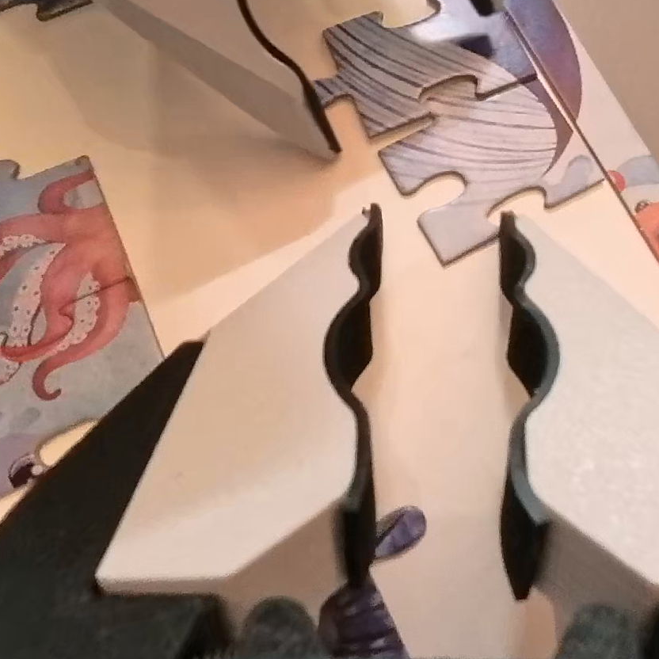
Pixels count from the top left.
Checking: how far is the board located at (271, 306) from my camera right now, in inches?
That's 4.1 inches.
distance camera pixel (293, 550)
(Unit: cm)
Roughly 7.1 centimeters.
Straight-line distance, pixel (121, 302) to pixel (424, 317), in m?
Straight line: 0.071 meters.
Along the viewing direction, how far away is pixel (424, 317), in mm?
Roughly 151 millimeters.
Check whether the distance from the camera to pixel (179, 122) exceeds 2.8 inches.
Yes
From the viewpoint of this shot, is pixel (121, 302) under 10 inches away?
Yes
